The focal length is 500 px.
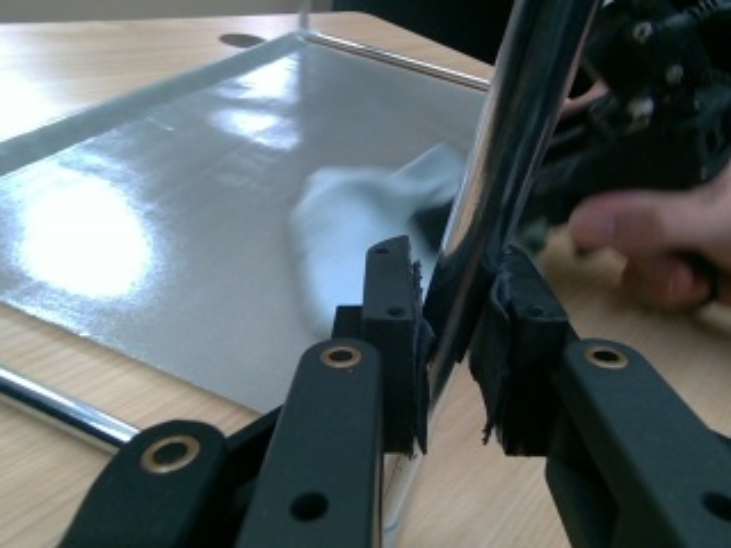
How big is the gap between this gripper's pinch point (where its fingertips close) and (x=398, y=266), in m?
0.02

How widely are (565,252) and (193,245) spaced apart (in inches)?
8.20

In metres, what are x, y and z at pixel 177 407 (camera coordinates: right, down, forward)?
(-0.066, 0.047, 0.176)

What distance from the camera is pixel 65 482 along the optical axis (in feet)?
0.49

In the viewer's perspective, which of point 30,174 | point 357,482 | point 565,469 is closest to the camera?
point 357,482

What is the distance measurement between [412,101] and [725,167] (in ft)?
1.00

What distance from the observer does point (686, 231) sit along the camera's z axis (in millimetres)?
187

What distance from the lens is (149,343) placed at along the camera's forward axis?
0.643ft

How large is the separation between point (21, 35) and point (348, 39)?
30.6cm

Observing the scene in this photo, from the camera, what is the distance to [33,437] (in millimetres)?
161

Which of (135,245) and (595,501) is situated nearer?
(595,501)

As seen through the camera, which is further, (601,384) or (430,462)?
(430,462)

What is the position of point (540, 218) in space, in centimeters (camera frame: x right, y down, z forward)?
(7.4, -2.4, 20.7)

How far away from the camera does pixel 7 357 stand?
183mm

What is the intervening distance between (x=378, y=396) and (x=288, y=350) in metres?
0.14

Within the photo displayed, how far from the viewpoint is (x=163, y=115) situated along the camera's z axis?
350 millimetres

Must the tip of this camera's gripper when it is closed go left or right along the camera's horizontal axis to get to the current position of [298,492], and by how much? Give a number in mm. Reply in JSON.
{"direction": "left", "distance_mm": 23}

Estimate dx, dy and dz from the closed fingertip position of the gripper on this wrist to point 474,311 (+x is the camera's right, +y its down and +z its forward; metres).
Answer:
(0.004, 0.001, -0.018)

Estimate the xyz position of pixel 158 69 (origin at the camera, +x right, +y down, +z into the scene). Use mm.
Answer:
(-170, -169, 416)

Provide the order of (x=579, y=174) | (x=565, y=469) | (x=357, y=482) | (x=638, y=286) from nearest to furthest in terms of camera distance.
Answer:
(x=357, y=482)
(x=565, y=469)
(x=579, y=174)
(x=638, y=286)

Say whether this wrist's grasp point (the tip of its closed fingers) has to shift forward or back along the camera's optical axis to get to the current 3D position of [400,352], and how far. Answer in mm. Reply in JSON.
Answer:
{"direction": "back", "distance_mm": 32}

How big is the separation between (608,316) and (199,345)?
198mm

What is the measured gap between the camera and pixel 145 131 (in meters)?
0.33

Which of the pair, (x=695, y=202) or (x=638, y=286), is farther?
(x=638, y=286)

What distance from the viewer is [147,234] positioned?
24.7 cm

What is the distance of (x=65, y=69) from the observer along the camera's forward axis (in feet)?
1.27

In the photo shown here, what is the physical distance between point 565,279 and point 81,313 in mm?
234
